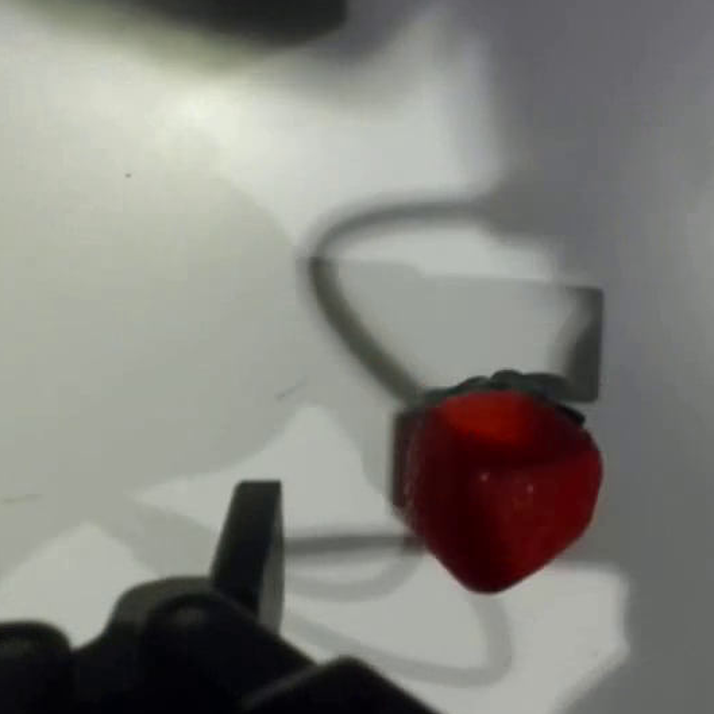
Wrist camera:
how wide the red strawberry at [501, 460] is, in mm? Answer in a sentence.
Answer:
A grasp on the red strawberry at [501, 460] requires a jaw opening of about 47 millimeters.
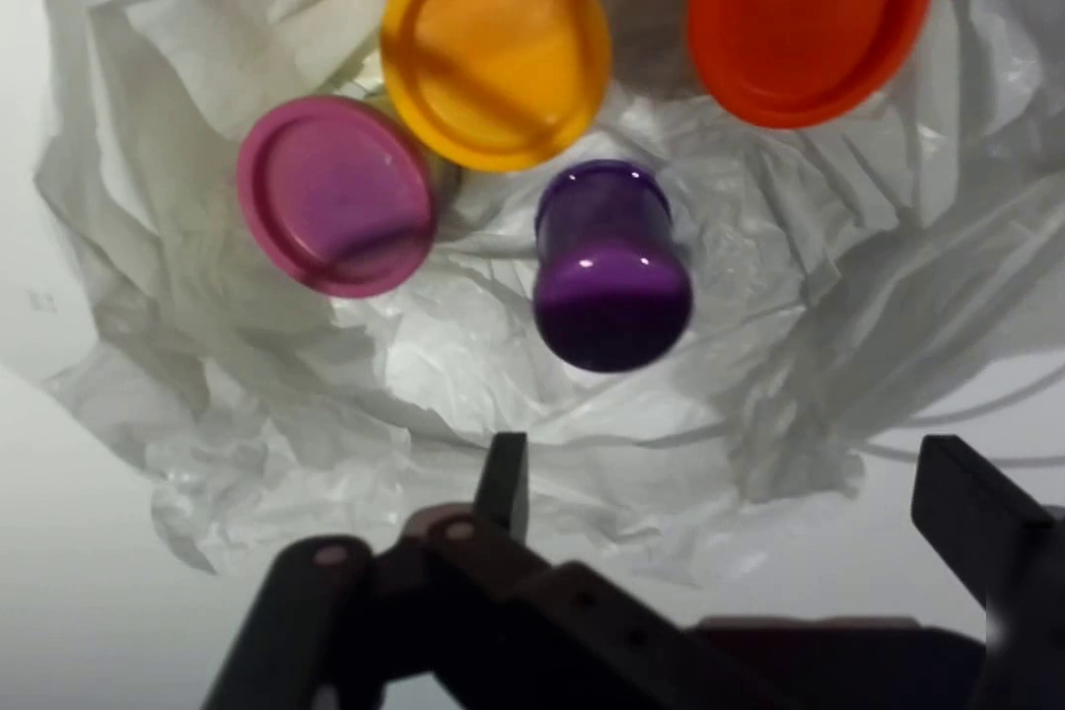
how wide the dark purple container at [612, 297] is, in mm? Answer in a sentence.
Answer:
A grasp on the dark purple container at [612, 297] requires a jaw opening of about 37 millimeters.
